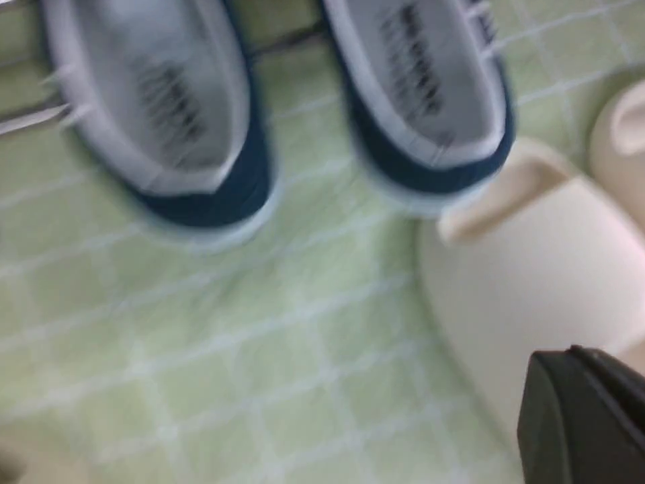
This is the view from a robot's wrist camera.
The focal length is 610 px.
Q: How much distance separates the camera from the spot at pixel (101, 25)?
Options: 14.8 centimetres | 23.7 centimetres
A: 23.7 centimetres
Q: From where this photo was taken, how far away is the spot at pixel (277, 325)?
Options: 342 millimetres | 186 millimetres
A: 342 millimetres
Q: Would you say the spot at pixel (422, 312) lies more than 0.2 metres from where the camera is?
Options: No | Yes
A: Yes
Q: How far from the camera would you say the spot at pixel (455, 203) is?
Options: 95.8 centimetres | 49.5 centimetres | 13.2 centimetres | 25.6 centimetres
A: 25.6 centimetres
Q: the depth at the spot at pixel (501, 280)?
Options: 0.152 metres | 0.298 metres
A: 0.298 metres
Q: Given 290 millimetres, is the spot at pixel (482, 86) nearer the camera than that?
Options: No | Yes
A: Yes
